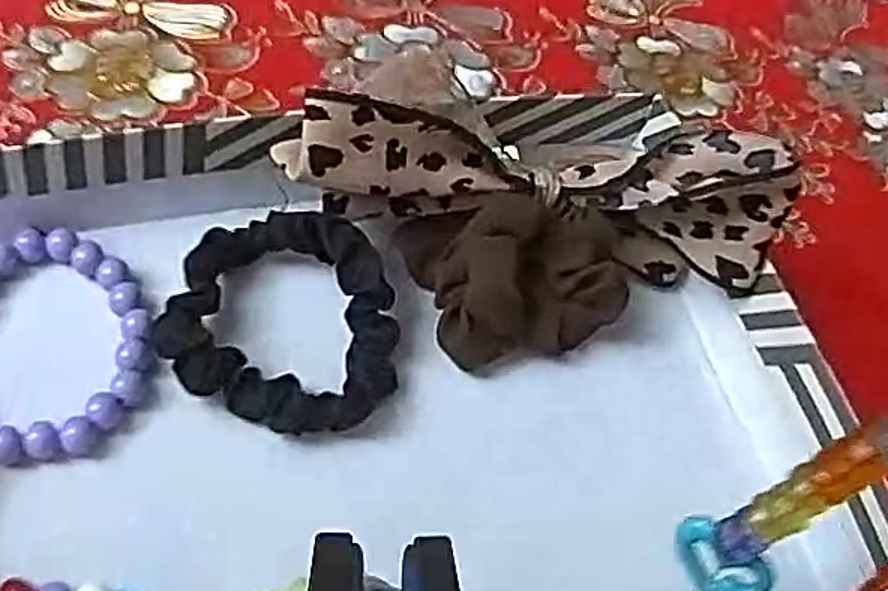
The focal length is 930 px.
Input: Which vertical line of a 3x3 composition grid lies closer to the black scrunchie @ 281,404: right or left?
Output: left
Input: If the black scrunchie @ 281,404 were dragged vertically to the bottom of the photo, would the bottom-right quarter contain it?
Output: no
